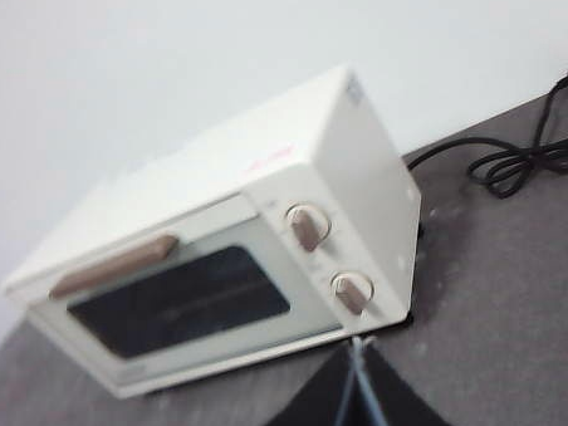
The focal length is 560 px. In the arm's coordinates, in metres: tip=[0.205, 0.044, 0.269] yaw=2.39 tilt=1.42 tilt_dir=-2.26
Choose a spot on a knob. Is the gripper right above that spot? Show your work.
Knob: pixel (311, 224)
Where the gripper would land: below the image
Gap right in the image ~ -0.080 m
Gap up in the image ~ 0.289 m
Image right, in the arm's axes = (cos(yaw), sin(yaw)) = (cos(2.39), sin(2.39)) = (-0.731, 0.683)
Image up, in the arm's axes = (-sin(yaw), cos(yaw)) = (-0.683, -0.731)
Move = gap right * image right + gap up * image up = -0.080 * (-0.731, 0.683) + 0.289 * (-0.683, -0.731) = (-0.139, -0.266) m
Target = tip + move = (0.205, 0.044) + (-0.139, -0.266) = (0.066, -0.222) m
Length of the move = sqrt((-0.139)**2 + (-0.266)**2) = 0.300 m
Lined up (within 0.02 m)? 0.300 >= 0.02, so no
